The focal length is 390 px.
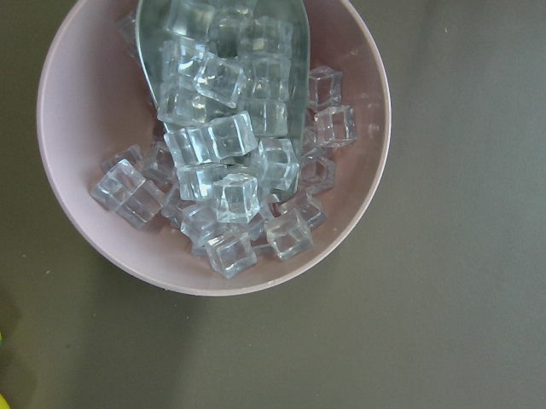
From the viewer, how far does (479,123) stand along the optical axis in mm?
312

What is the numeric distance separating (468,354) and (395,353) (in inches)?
2.37

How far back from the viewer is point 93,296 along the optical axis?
0.327 meters

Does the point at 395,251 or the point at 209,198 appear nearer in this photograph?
the point at 209,198

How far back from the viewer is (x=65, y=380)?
0.332m

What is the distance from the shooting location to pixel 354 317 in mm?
324

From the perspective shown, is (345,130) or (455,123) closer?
(345,130)

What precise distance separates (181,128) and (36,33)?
182 mm

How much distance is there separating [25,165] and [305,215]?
0.236 metres

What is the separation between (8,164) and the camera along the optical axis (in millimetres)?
321

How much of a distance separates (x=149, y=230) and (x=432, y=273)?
8.79 inches

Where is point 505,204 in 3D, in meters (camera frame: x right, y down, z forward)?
(0.186, 0.001, 0.316)

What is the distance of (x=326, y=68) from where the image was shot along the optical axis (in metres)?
0.265

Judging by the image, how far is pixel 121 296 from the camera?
327 millimetres

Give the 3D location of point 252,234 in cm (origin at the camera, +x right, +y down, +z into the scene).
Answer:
(-1.4, 2.0, 25.0)

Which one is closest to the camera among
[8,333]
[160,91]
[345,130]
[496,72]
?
[160,91]

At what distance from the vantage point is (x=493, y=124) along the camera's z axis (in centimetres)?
31.2

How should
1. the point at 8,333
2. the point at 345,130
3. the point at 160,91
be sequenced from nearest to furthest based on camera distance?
the point at 160,91 → the point at 345,130 → the point at 8,333

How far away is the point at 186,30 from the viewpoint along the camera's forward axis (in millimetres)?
230

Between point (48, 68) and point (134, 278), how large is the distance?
0.173 metres

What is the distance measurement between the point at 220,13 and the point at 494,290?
0.959ft

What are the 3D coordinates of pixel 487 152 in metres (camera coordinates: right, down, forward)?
(0.170, -0.040, 0.314)
